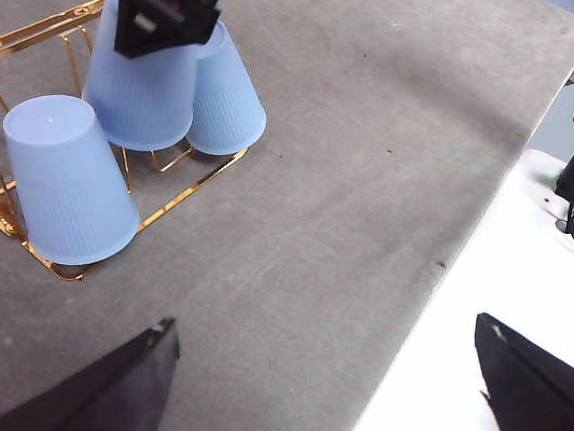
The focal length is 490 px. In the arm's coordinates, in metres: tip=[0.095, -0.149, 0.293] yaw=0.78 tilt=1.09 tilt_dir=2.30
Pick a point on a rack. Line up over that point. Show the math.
Rack: at (40, 29)
Going straight down, the gripper lands: below the picture
Gap right in the picture ≈ -0.199 m
Gap up in the picture ≈ 0.270 m
Picture right, in the arm's axes = (cos(yaw), sin(yaw)) = (cos(0.78), sin(0.78)) = (0.711, 0.703)
Picture up, in the arm's axes = (-sin(yaw), cos(yaw)) = (-0.703, 0.711)
Move = gap right * picture right + gap up * picture up = -0.199 * (0.711, 0.703) + 0.270 * (-0.703, 0.711) = (-0.331, 0.052) m
Goal = tip + move = (0.095, -0.149) + (-0.331, 0.052) = (-0.236, -0.097) m
Distance to move = sqrt((-0.331)^2 + 0.052^2) = 0.335 m
Lined up before moving (within 0.02 m)? 0.335 >= 0.02, so no
